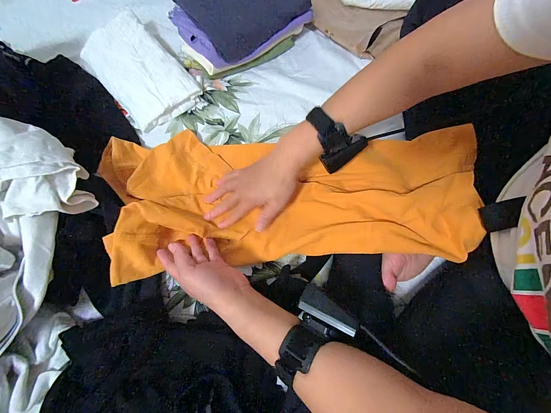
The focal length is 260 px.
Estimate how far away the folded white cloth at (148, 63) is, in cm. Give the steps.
Endpoints: (104, 25), (176, 116)
Real span ≈ 23.0 cm
Span in the image = √((176 − 104)² + (116 − 25)²) = 116 px
Depth = focal length × real span / span in the image = 260 × 23.0 / 116 = 51.6 cm
